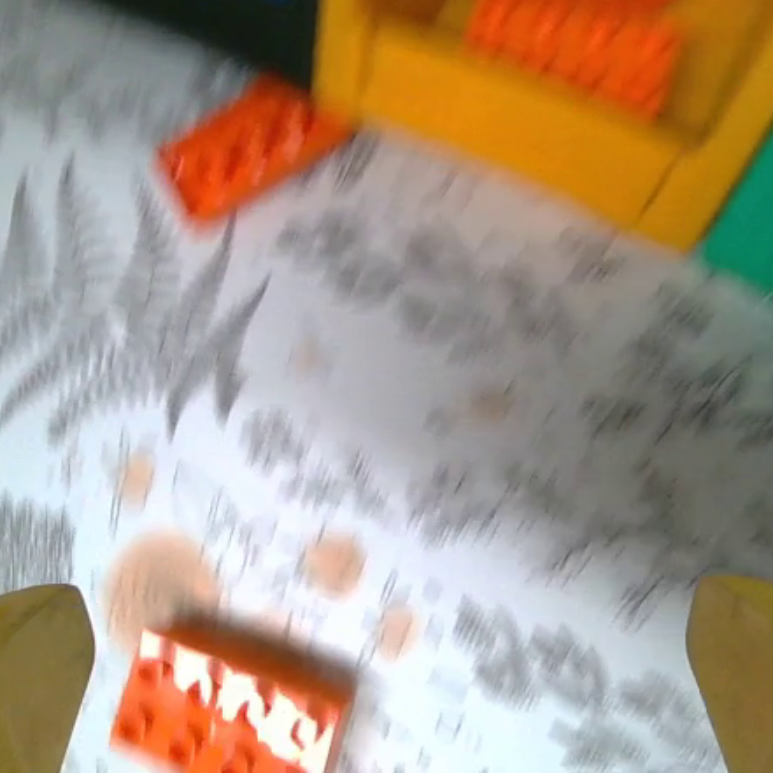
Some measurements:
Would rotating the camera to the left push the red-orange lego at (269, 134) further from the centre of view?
No
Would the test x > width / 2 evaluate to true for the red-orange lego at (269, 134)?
No
